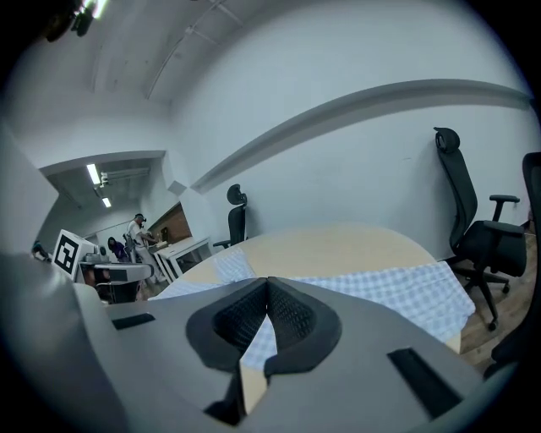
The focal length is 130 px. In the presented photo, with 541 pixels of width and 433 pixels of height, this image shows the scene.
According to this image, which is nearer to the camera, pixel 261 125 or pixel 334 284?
pixel 334 284

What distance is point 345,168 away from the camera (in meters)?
0.831

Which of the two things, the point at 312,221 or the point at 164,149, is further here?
the point at 164,149

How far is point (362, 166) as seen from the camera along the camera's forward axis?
0.767 m

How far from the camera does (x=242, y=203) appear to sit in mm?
1116

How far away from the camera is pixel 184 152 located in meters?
1.483

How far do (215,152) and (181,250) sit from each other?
1101mm

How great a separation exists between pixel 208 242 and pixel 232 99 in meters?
1.588

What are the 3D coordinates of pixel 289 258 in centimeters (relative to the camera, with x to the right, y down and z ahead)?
(7.8, 16.6, 46.3)

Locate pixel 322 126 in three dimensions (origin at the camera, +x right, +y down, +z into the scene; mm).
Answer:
(406, -664, 817)

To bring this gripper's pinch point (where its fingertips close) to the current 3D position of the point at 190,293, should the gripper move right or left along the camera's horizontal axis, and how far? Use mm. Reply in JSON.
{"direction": "left", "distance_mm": 283}

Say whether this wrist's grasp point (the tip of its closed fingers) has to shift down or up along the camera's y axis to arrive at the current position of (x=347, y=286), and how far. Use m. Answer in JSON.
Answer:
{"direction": "down", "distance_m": 0.101}

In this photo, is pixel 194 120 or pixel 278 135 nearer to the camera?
pixel 278 135

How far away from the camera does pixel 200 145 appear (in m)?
1.290

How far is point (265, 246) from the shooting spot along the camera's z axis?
66.0 cm

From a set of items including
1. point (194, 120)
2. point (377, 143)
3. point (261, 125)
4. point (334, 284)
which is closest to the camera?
point (334, 284)

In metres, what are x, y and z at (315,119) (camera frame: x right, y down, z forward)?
(0.361, -0.727, 0.822)

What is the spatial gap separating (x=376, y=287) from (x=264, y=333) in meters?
0.234

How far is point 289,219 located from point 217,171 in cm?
99.5

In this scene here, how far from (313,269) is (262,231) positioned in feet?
3.346

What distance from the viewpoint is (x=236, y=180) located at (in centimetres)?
134.0

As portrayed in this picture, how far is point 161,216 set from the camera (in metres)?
2.747

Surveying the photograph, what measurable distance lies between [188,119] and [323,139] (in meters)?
1.669

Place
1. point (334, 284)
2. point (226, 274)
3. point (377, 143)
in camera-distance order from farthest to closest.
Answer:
1. point (377, 143)
2. point (226, 274)
3. point (334, 284)

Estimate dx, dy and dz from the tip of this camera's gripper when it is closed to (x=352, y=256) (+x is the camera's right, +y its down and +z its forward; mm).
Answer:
(258, 75, 230)

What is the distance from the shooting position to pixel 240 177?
1.300 metres

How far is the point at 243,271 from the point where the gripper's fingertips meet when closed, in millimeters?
404
